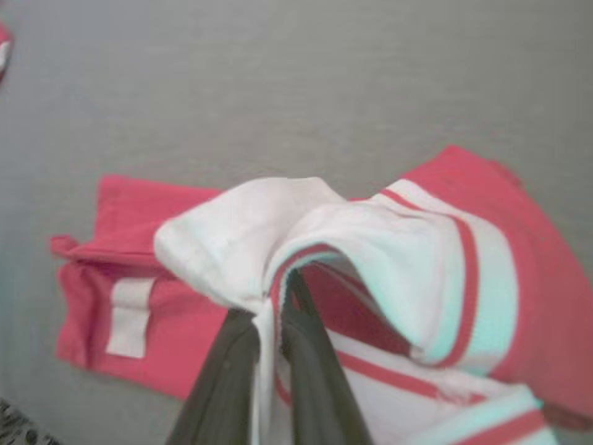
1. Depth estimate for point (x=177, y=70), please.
282 mm
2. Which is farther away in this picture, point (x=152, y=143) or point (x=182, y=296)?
point (x=152, y=143)
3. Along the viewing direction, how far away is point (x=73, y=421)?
212 mm
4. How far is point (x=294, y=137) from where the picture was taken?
231 mm
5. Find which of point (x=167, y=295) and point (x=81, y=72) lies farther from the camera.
point (x=81, y=72)
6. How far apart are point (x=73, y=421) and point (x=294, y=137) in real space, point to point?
284 mm
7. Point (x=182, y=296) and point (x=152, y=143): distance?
137 mm
